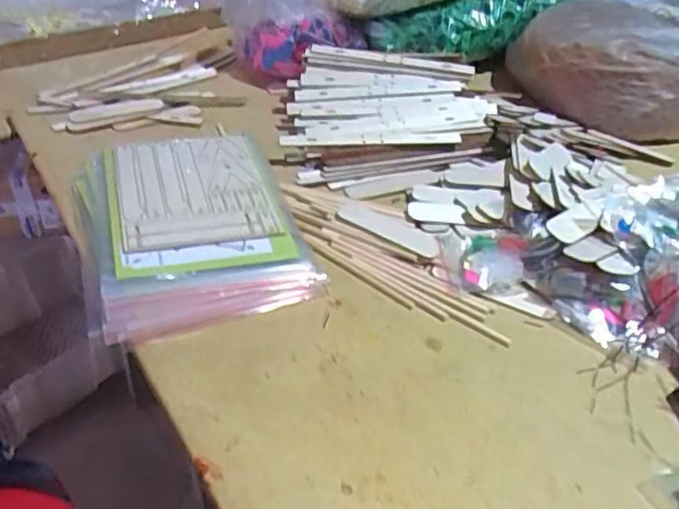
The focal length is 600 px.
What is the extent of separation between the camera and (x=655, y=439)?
390 mm

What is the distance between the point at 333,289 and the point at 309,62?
0.36 metres

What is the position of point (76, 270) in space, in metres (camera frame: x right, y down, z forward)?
(-0.612, 0.038, 1.403)

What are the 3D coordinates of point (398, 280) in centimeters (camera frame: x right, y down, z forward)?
(4.9, 2.1, 50.3)

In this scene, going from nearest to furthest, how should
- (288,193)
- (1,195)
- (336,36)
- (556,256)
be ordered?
1. (556,256)
2. (288,193)
3. (336,36)
4. (1,195)

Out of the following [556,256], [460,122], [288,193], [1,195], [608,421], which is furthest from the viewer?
[1,195]

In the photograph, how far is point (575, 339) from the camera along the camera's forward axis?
1.501ft

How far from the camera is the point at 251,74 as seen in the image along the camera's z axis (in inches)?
32.16

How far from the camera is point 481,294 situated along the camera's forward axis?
0.49 metres

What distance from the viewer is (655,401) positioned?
16.38 inches

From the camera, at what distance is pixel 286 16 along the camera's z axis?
742 millimetres

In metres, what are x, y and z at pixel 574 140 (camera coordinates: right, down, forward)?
(0.269, -0.130, 0.689)

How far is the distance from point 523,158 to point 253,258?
31.9 cm

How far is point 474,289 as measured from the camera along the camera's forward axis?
488mm

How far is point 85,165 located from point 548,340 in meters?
0.45

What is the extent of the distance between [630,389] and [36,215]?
59.86 inches

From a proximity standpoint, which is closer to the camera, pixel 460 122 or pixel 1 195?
pixel 460 122

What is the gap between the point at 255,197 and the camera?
0.54 m

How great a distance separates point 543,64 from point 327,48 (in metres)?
0.28

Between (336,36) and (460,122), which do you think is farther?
(336,36)

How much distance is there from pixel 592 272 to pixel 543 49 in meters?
0.39

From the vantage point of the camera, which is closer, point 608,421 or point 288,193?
point 608,421

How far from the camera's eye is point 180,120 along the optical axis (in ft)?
2.29
